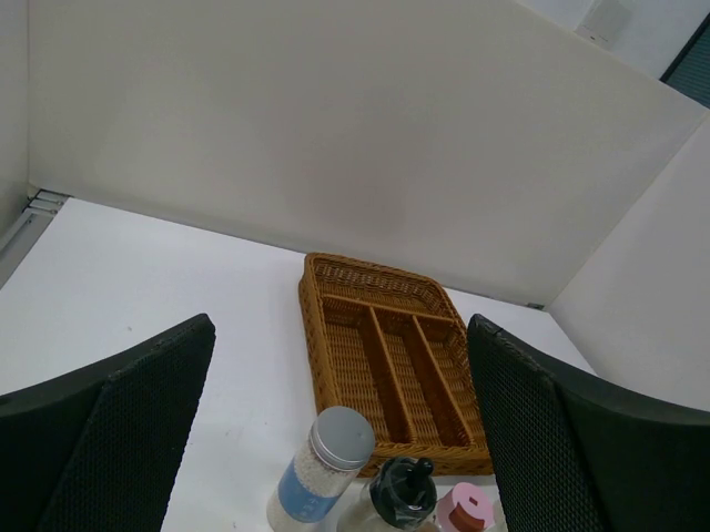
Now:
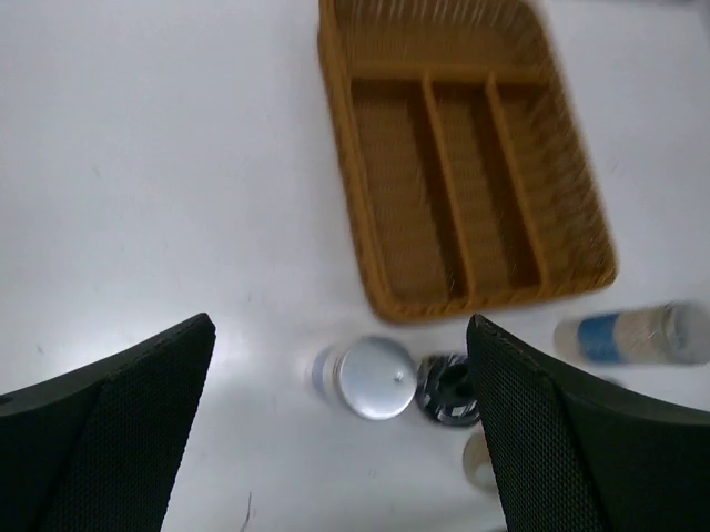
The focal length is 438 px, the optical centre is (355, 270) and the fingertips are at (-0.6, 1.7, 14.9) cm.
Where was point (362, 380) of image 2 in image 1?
[332, 432]
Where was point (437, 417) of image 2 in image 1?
[395, 518]
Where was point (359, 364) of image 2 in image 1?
[330, 421]
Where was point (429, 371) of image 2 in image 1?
[383, 468]
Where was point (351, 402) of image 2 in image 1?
[322, 452]
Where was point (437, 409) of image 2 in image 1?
[394, 508]
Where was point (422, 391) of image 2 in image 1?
[378, 492]
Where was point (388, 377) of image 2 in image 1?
[353, 431]
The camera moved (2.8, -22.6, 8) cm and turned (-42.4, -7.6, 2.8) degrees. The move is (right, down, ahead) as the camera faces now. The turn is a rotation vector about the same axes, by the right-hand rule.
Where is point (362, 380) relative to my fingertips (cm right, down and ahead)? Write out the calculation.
Same point in image 1: (332, 432)
Lens distortion: small
Without the rotation = (332, 432) rotated by (42.4, 7.6, -2.8) degrees = (393, 91)
Shift in y = 91 - 380 = -289 px
Pixels from centre = 91 - 270 = -179 px
Depth = (focal length * move down - pixels from centre * move ahead) / shift = (438 * (-22.6) - (-179) * 8) / (-289) = (-9898.8 - (-1432)) / (-289) = -8466.8 / (-289) = 29.3 cm
Right of the camera = (x - centre x) * depth / focal length = (362 - 355) * 29.3 / 438 = 0.5 cm
Down from the camera = (y - centre y) * depth / focal length = (380 - 270) * 29.3 / 438 = 7.4 cm
Offset = (right, down, depth) - fingertips = (0.5, 7.4, 29.3) - (-0.6, 1.7, 14.9) = (1.1, 5.7, 14.4) cm
Between the fingers? no
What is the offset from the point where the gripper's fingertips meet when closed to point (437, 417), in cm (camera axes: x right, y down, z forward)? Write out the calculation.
Same point in image 1: (395, 518)
Lens distortion: small
Without the rotation = (395, 518) rotated by (42.4, 7.6, -2.8) degrees = (453, 167)
Shift in y = 167 - 417 = -250 px
Pixels from centre = 167 - 270 = -103 px
Depth = (focal length * move down - pixels from centre * move ahead) / shift = (438 * (-22.6) - (-103) * 8) / (-250) = (-9898.8 - (-824)) / (-250) = -9074.8 / (-250) = 36.3 cm
Right of the camera ~ 6.9 cm
Down from the camera ~ 12.3 cm
Offset = (right, down, depth) - fingertips = (6.9, 12.3, 36.3) - (-0.6, 1.7, 14.9) = (7.5, 10.6, 21.4) cm
Between the fingers? no
